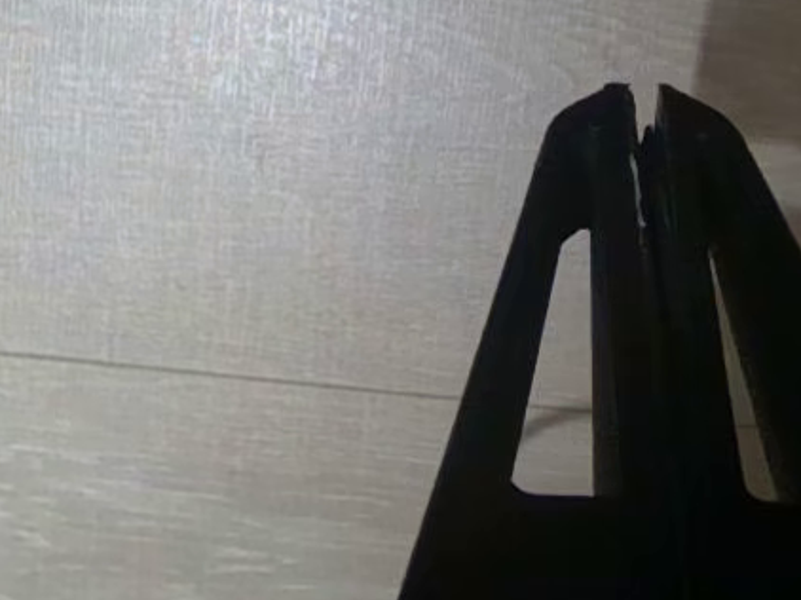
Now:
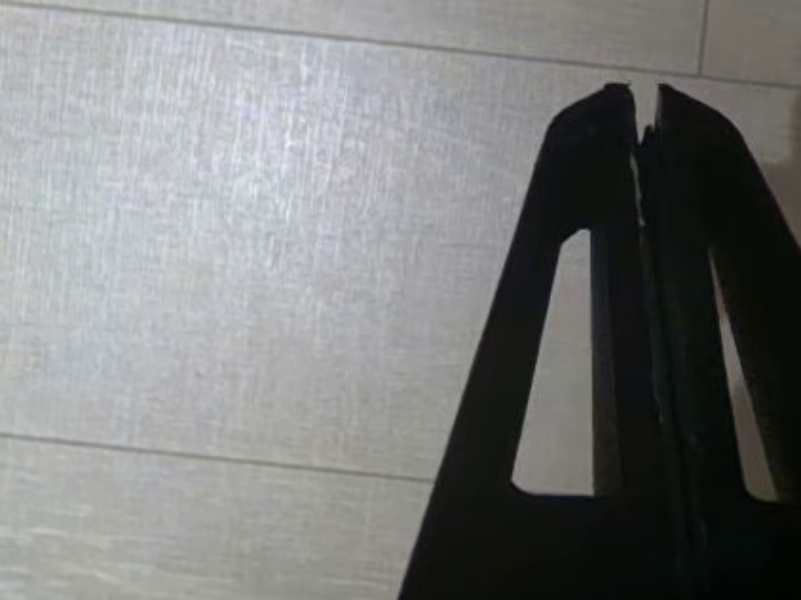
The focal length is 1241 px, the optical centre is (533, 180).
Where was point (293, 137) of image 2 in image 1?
[273, 31]
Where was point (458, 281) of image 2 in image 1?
[457, 188]
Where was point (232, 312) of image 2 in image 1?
[213, 221]
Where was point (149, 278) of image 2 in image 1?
[121, 185]
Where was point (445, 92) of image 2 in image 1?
out of view
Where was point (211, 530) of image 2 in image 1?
[200, 447]
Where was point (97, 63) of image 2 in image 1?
out of view
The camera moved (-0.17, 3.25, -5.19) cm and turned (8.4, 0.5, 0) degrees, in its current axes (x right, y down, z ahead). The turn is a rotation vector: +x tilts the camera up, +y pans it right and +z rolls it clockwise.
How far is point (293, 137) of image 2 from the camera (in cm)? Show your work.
In image 1: (273, 31)
Lens distortion: small
Without the rotation = (273, 31) rotated by (-8.4, -0.5, 0) degrees = (263, 214)
Disparity in y = 214 − 137 = 77 px
Pixels from centre = 214 − 180 = 34 px
Depth = (focal length × move down − pixels from centre × move ahead) ÷ disparity = (1241 × 3.25 − 34 × (-5.19)) ÷ 77 = (4033.25 − (-176.46)) ÷ 77 = 4209.71 ÷ 77 = 54.7 cm
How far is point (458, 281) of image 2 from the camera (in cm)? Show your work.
In image 1: (457, 188)
Lens distortion: small
Without the rotation = (457, 188) rotated by (-8.4, -0.5, 0) degrees = (445, 371)
Disparity in y = 371 − 281 = 90 px
Pixels from centre = 371 − 180 = 191 px
Depth = (focal length × move down − pixels from centre × move ahead) ÷ disparity = (1241 × 3.25 − 191 × (-5.19)) ÷ 90 = (4033.25 − (-991.29)) ÷ 90 = 5024.54 ÷ 90 = 55.8 cm
